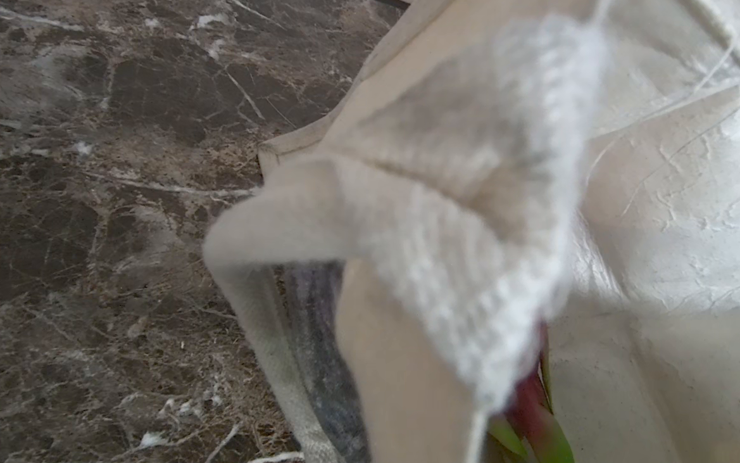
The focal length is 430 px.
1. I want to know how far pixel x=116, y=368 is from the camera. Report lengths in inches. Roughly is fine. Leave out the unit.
10
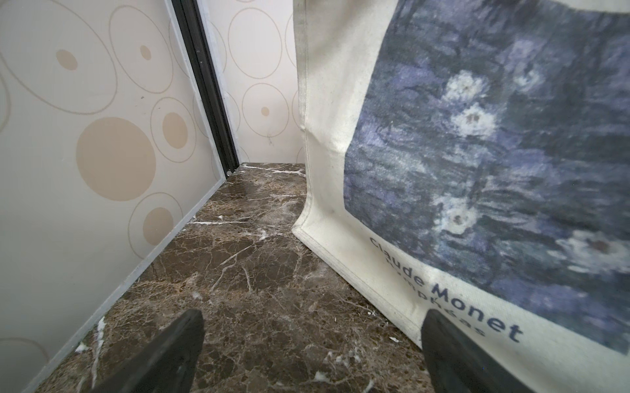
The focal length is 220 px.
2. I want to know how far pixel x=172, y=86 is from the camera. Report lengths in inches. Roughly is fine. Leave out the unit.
15
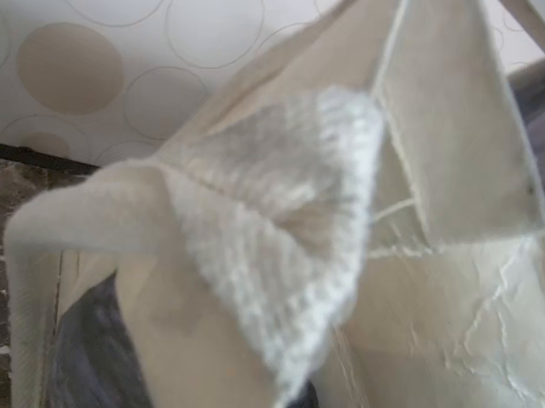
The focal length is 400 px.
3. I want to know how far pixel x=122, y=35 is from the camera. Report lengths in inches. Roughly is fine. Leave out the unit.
16
